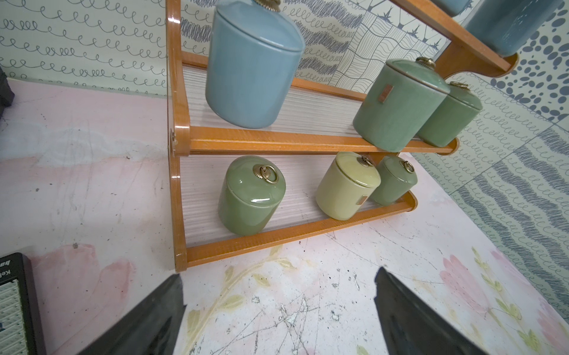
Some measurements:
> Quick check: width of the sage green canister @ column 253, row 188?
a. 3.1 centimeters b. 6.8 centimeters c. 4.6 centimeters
b. 6.8 centimeters
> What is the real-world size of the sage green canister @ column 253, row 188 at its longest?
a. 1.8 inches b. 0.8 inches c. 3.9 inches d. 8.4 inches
c. 3.9 inches
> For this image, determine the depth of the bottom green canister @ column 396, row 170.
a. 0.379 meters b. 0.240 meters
a. 0.379 meters
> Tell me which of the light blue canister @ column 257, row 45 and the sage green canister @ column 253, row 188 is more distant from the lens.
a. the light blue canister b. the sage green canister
b. the sage green canister
